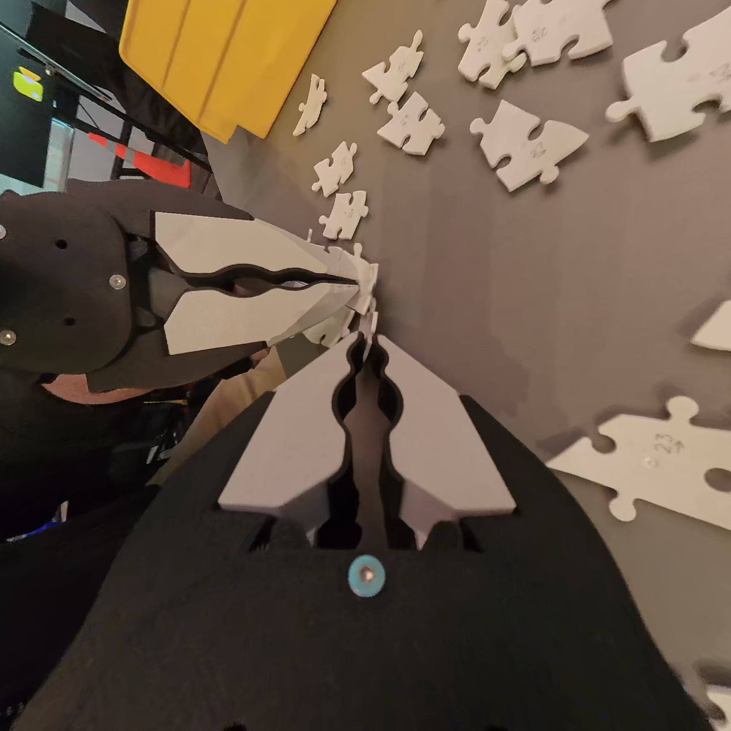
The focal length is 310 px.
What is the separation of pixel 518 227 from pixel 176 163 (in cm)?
437.0

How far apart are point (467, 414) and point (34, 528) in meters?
0.384

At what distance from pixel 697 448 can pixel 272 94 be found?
33.3cm

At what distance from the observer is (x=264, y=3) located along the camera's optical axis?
0.664 ft

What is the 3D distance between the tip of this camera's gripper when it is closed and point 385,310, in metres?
0.016

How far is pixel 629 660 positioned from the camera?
45 millimetres

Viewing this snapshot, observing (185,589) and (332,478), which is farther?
(332,478)

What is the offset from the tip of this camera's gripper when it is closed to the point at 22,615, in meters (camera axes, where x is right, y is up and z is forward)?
(-0.190, -0.153, 0.017)

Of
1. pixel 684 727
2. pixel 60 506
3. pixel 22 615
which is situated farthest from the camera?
pixel 60 506

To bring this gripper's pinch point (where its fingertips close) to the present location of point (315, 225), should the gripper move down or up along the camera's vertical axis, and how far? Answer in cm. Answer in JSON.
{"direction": "up", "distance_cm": 7.9}

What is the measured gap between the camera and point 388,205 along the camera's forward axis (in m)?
0.163

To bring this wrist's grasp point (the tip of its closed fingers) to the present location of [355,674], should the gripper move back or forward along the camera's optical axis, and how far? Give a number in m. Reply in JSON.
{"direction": "back", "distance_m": 0.112}

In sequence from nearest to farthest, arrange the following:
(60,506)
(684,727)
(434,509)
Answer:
(684,727) < (434,509) < (60,506)

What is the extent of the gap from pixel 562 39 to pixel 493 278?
0.280 ft

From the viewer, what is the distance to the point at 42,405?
0.185 metres

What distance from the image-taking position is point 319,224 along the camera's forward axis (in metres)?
0.204

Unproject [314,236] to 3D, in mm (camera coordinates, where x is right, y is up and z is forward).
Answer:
(-35, 87, 207)

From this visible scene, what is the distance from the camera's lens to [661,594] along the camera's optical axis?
0.080 m

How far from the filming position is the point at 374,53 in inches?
7.22

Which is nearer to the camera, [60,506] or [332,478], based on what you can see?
[332,478]

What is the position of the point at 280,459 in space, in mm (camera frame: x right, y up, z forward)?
(-20, -23, 73)

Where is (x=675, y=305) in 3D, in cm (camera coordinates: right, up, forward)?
(8.5, 1.6, 8.4)

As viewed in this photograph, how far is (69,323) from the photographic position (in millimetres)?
123

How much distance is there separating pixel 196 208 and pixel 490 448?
0.153m

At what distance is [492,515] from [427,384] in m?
0.044

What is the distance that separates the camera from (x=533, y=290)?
0.360 ft
